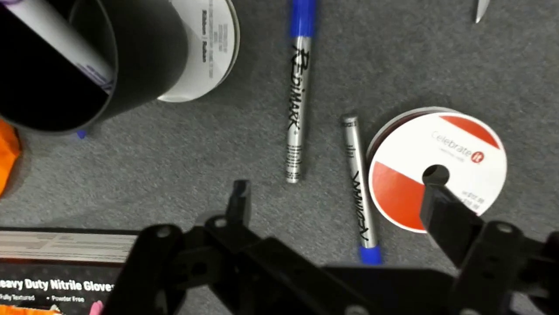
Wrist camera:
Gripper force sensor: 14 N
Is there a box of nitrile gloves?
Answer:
Yes, at the lower left.
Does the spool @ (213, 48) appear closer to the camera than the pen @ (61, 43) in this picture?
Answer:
no
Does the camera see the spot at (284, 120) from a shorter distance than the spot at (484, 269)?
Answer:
no
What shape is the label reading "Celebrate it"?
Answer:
Round, with a hole in the middle.
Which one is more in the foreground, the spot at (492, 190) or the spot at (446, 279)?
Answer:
the spot at (446, 279)
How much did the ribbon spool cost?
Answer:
Can't tell from the photo.
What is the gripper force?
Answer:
The gripper force sensor reads 14 N.
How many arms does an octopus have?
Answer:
Eight arms.
